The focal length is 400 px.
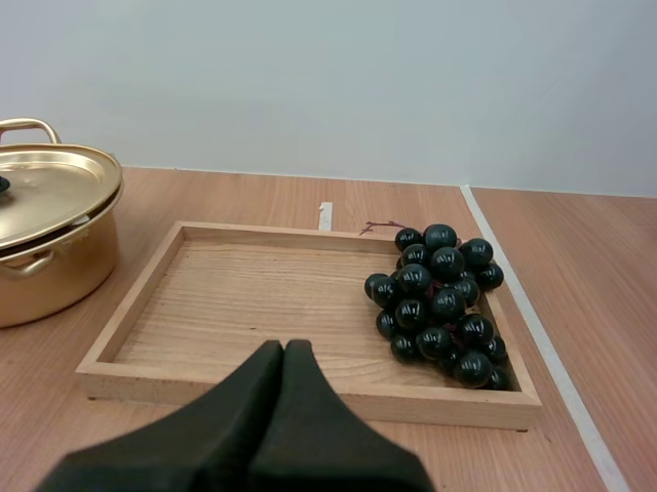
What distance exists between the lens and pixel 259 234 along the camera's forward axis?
0.345m

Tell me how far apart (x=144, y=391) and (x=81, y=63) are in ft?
1.218

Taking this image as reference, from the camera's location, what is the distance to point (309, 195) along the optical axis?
0.448 meters

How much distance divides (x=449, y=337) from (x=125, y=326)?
0.206 m

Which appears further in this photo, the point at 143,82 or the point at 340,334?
the point at 143,82

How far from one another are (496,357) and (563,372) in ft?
0.215

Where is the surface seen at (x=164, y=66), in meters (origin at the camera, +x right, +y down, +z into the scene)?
(-0.175, -0.194, 0.415)

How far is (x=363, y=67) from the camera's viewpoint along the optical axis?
0.410 m

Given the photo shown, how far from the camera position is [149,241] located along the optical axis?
365 mm

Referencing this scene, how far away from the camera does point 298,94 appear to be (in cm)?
42.9

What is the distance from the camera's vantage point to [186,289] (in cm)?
30.3

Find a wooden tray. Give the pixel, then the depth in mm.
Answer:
[206, 297], 296 mm

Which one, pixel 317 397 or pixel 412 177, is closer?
pixel 317 397

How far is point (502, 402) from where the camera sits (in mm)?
220

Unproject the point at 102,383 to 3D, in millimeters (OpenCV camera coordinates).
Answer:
(-132, 77, 227)

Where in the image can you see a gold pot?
(46, 236)

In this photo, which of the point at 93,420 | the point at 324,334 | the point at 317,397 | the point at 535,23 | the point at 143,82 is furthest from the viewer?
the point at 143,82

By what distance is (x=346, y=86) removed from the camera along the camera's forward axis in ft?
1.386

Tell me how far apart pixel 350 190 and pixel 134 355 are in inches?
11.52
